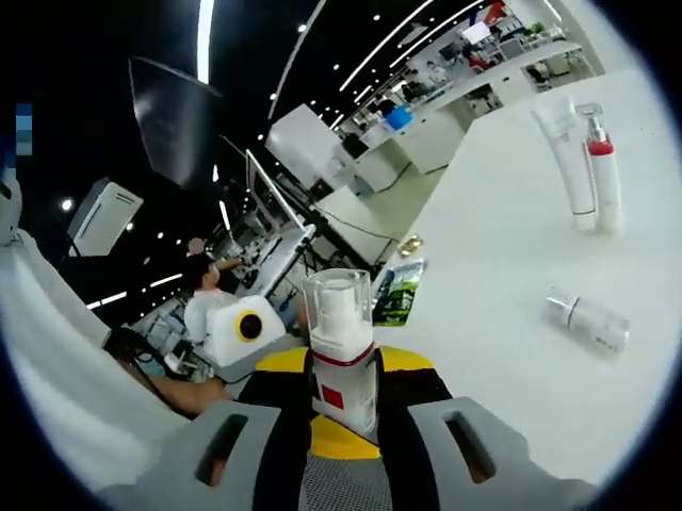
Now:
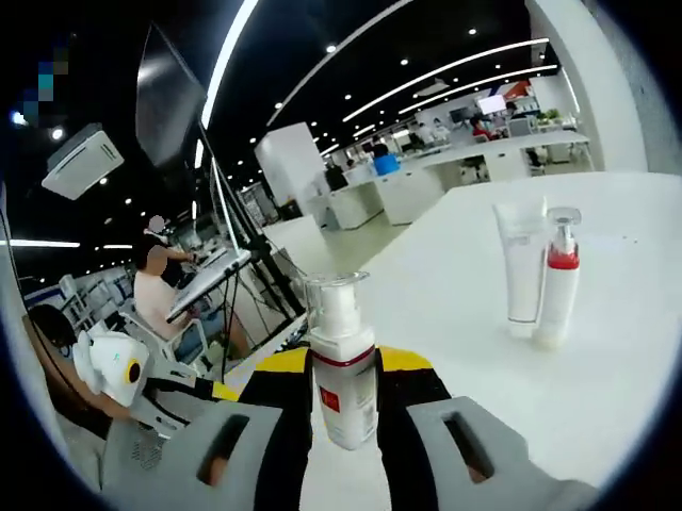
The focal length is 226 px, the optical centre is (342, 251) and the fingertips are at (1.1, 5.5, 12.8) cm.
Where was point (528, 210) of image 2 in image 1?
[560, 110]
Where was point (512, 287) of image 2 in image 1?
[568, 182]
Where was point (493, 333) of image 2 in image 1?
[562, 231]
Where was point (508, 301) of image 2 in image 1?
[568, 195]
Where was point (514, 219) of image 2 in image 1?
[553, 120]
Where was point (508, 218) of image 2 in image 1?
[549, 120]
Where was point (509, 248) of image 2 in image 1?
[557, 146]
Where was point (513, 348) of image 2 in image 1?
[581, 239]
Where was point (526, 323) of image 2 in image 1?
[588, 213]
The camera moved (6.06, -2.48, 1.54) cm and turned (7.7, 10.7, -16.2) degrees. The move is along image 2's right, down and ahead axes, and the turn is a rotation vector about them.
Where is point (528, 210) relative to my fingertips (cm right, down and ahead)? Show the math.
Match in image 1: (560, 110)
Lens distortion: too large to triangulate
Depth ≈ 15.5 cm
Right of the camera ≈ 17.2 cm
Down from the camera ≈ -3.8 cm
Offset = (right, down, depth) - fingertips = (17.2, -3.8, 15.5) - (1.1, 5.5, 12.8) = (16.1, -9.3, 2.7) cm
If I closed now, would that point be between the fingertips? no
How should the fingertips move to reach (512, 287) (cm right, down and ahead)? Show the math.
Match in image 1: (568, 182)
Lens distortion: too large to triangulate
Depth ≈ 19.4 cm
Right of the camera ≈ 18.5 cm
Down from the camera ≈ 4.0 cm
Offset = (right, down, depth) - fingertips = (18.5, 4.0, 19.4) - (1.1, 5.5, 12.8) = (17.4, -1.5, 6.6) cm
If I closed now, would that point be between the fingertips? no
